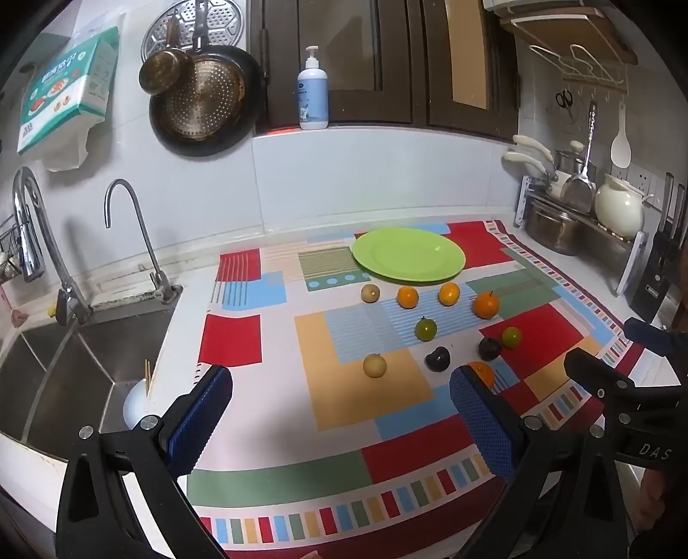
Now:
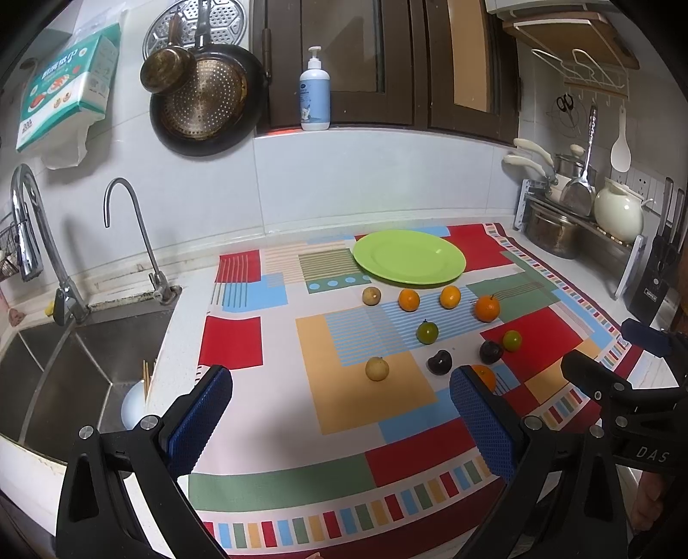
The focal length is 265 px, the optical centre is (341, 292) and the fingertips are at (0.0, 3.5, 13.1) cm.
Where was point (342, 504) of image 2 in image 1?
[339, 500]
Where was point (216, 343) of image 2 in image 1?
[216, 341]
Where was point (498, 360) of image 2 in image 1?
[497, 357]
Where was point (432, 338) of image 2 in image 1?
[431, 335]
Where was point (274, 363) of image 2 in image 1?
[273, 360]
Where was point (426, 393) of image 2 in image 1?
[424, 390]
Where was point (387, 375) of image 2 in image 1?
[385, 372]
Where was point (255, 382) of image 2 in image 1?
[255, 380]
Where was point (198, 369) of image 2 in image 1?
[198, 366]
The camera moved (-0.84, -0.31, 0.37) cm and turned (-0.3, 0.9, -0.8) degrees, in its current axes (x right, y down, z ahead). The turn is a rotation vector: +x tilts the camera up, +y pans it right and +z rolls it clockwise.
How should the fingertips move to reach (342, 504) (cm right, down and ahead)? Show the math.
Same point in image 1: (339, 500)
Lens distortion: too large to triangulate
Depth by eye ≈ 17.0 cm
Right of the camera ≈ 0.1 cm
Down from the camera ≈ 17.9 cm
From the fingertips = (right, down, depth) − fingertips = (0.1, 17.9, 17.0) − (0.0, 3.5, 13.1) = (0.1, 14.4, 3.9) cm
Would the fingertips close on that exact spot? no
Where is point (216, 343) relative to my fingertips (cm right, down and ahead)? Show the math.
Same point in image 1: (216, 341)
Lens distortion: small
Corrected for the turn = (216, 341) rotated by (0.3, -0.9, 0.8) degrees = (210, 338)
Parallax in x = 210 − 216 = -6 px, too small to triangulate
Depth by eye ≈ 31.9 cm
Right of the camera ≈ -16.6 cm
Down from the camera ≈ 6.8 cm
From the fingertips = (right, down, depth) − fingertips = (-16.6, 6.8, 31.9) − (0.0, 3.5, 13.1) = (-16.6, 3.3, 18.8) cm
Would the fingertips close on that exact spot? no
